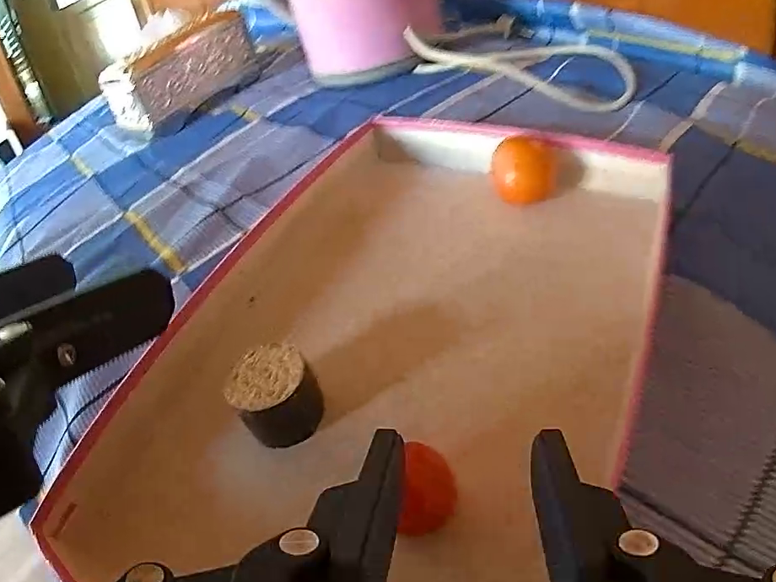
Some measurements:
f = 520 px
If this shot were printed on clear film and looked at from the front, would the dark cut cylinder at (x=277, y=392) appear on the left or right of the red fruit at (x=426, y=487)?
Left

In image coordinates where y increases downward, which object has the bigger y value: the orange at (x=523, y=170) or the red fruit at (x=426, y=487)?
The red fruit

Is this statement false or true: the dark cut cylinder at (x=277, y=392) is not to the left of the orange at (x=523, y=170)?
False

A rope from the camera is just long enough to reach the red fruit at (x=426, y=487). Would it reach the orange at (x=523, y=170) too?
No

